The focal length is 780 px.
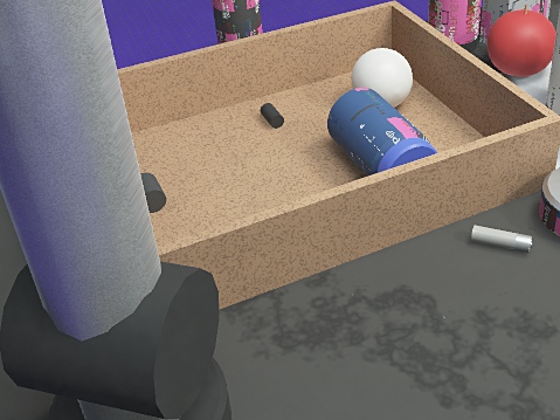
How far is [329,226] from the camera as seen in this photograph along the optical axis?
632 mm

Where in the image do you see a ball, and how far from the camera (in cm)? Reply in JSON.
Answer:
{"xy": [384, 75], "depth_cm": 79.9}

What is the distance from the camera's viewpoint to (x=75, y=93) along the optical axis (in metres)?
0.352

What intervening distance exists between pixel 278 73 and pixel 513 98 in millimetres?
277

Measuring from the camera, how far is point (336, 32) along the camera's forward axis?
87.7 centimetres

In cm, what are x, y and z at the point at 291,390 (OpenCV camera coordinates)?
(0.9, 13.0, 56.5)

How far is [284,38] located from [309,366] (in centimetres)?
41.2

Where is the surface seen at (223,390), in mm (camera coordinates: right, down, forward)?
(-37, 121, 529)

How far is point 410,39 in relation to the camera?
870 millimetres

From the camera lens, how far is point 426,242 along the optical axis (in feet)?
2.217

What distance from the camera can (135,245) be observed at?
0.419 meters

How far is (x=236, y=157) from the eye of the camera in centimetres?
79.6

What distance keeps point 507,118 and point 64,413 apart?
0.477 meters

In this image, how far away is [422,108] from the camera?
0.843m
